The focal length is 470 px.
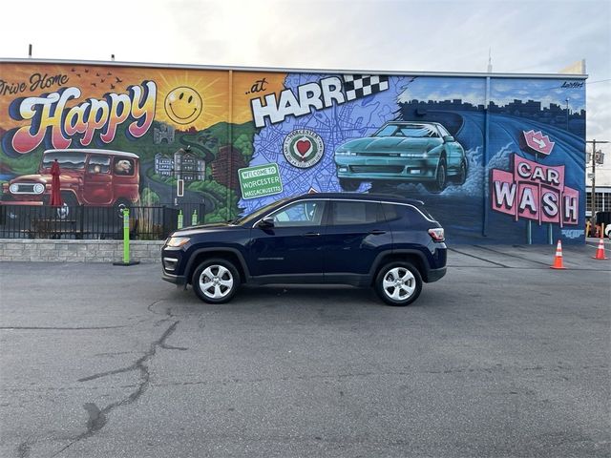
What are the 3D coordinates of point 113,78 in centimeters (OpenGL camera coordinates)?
(-754, 589, -1853)

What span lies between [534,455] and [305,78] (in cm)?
1761

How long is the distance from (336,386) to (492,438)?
1361 mm

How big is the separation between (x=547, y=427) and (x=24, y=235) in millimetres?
13167

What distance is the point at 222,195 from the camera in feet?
62.1

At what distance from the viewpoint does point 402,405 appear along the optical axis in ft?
12.6

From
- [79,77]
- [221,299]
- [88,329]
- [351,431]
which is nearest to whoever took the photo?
[351,431]

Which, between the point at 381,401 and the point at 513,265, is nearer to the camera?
the point at 381,401

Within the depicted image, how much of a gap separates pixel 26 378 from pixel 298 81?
16.5m

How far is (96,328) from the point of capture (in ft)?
19.9

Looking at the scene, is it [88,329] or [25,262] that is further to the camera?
[25,262]

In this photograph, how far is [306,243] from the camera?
7.40m

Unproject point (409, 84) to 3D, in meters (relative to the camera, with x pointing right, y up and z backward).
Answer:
(4.19, 5.85, -19.14)

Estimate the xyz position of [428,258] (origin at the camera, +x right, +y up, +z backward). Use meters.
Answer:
(1.96, -0.46, -7.55)

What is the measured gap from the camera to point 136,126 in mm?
18719

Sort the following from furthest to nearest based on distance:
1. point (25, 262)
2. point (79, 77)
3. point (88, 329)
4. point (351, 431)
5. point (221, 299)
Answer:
point (79, 77)
point (25, 262)
point (221, 299)
point (88, 329)
point (351, 431)

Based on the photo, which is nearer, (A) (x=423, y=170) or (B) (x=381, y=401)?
(B) (x=381, y=401)

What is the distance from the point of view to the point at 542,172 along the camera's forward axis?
64.1ft

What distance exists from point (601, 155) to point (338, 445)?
186 ft

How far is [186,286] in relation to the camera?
8.36 m

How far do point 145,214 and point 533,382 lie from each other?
11.7 meters

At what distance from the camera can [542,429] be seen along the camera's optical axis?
3475 mm

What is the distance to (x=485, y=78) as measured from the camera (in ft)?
63.0
